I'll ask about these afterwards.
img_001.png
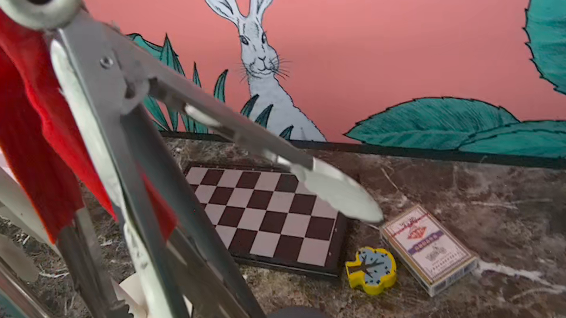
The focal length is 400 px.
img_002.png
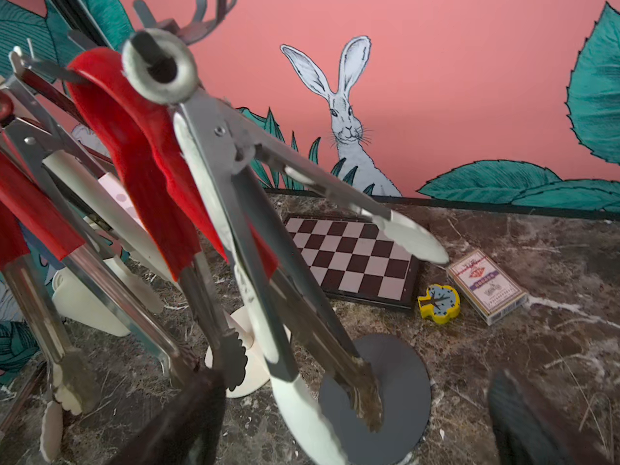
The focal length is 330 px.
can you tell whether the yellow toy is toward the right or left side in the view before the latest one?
right

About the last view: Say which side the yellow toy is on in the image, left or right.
right

